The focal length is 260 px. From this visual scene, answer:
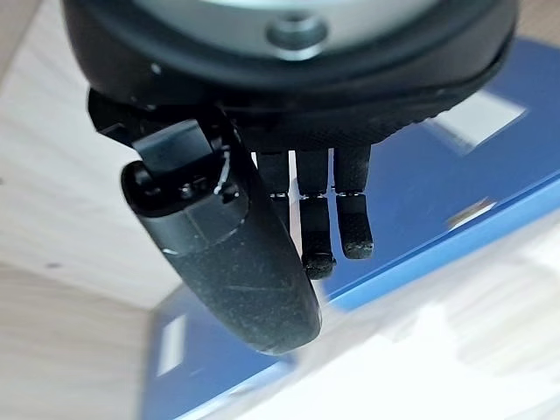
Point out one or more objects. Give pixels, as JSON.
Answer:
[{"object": "pale woodgrain cabinet shelf", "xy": [71, 201]}]

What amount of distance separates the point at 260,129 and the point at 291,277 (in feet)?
0.136

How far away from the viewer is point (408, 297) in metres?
0.270

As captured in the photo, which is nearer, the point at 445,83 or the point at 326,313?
the point at 445,83

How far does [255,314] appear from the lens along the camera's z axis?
0.076 meters

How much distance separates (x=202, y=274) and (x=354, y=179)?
10.0 cm

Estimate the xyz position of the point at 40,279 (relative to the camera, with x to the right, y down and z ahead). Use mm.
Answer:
(-374, 95, 416)

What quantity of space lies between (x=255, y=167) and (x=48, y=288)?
51.5 centimetres

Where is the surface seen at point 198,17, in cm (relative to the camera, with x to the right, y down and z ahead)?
(-1.3, -3.2, 4.3)

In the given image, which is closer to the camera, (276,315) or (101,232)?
(276,315)

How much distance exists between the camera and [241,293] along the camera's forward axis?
0.070 m

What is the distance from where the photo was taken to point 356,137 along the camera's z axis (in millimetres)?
76

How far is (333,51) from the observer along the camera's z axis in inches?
1.89

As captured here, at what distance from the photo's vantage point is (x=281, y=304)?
0.077 meters

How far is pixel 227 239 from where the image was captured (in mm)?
60

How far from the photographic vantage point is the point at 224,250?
0.061 metres

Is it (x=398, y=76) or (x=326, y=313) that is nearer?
(x=398, y=76)
